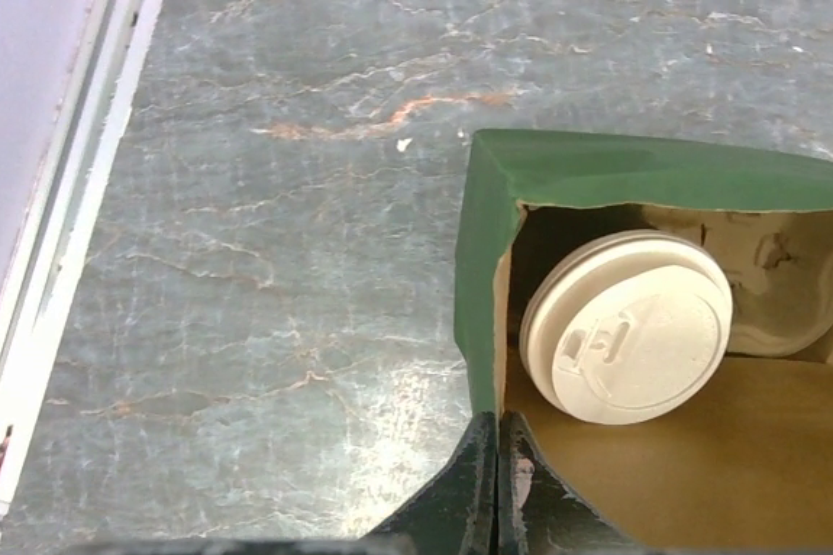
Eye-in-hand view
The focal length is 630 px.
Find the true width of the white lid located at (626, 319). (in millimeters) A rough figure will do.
roughly 85 mm
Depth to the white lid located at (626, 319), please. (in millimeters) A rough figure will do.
roughly 244 mm
